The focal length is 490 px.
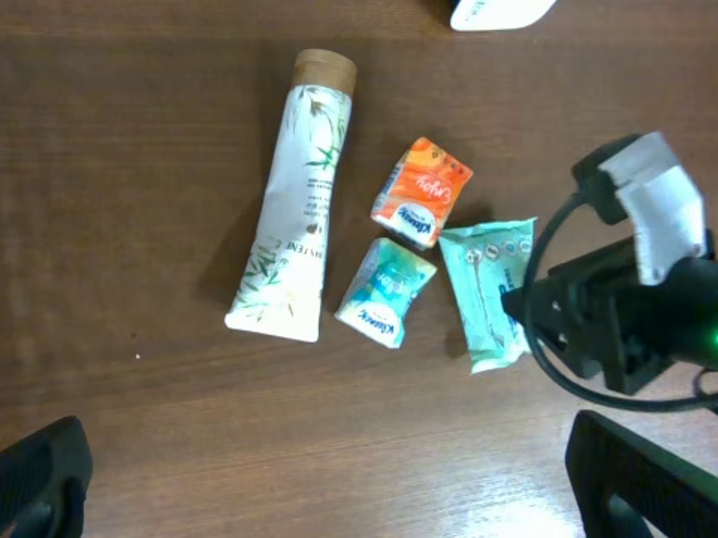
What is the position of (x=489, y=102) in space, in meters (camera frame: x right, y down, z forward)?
(0.116, -0.148, 0.438)

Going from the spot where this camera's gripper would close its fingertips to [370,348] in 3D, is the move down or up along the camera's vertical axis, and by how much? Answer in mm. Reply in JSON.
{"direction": "down", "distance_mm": 31}

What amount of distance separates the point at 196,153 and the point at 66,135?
93mm

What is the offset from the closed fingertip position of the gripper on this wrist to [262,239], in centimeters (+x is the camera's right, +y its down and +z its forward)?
(-6.4, -5.5, 25.7)

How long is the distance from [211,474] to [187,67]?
313 mm

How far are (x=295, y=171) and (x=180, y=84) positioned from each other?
0.389ft

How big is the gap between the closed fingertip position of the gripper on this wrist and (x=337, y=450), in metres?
0.31

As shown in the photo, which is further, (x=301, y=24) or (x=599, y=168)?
(x=301, y=24)

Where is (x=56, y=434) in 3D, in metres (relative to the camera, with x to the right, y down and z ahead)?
(-0.054, 0.030, 0.083)

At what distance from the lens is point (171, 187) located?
0.36 metres

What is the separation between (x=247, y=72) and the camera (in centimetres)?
38.2

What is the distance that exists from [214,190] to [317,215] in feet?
0.29

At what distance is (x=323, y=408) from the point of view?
1.261 ft

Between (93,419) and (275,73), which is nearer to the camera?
(93,419)

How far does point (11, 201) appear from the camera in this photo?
0.33 meters

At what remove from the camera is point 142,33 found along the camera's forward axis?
36.2cm

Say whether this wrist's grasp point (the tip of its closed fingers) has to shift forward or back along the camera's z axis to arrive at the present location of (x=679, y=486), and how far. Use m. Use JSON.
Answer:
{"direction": "back", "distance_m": 0.025}

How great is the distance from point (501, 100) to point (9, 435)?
473mm

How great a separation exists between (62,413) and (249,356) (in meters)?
0.14

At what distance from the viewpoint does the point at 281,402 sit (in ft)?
1.23

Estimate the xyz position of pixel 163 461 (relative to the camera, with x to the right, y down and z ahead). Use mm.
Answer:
(-145, 142, 350)

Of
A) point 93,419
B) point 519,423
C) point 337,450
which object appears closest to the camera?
point 93,419

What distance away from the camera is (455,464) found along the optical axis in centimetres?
41.2

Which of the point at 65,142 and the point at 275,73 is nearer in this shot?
the point at 65,142

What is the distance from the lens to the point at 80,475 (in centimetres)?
9.1

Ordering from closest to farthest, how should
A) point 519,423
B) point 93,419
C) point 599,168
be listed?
point 599,168 → point 93,419 → point 519,423

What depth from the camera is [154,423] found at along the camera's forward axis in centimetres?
35.0
